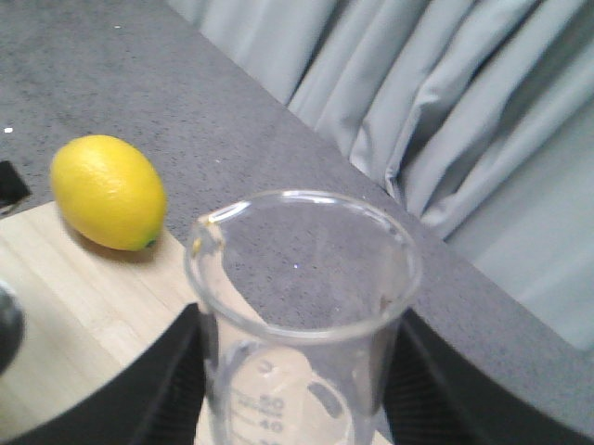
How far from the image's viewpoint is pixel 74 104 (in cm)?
43.7

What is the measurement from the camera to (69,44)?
50.2cm

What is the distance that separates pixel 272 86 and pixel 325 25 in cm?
11.1

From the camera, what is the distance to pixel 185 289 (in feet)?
1.065

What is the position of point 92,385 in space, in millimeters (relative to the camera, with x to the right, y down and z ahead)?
(-115, 96, 254)

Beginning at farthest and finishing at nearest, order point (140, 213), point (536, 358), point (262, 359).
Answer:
point (536, 358)
point (140, 213)
point (262, 359)

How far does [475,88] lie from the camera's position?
49.4 cm

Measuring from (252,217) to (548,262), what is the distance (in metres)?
0.529

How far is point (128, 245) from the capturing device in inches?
11.87

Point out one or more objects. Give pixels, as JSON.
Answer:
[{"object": "clear glass beaker", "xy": [302, 306]}]

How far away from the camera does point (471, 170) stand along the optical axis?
54.6 centimetres

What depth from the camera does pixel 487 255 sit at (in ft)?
1.936

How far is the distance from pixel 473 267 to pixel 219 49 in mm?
469

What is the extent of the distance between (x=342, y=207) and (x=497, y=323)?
0.469 m

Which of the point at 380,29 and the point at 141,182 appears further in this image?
the point at 380,29

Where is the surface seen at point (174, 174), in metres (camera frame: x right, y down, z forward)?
(-0.120, -0.036, 0.435)

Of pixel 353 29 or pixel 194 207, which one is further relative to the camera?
pixel 353 29

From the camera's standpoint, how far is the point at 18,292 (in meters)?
0.269
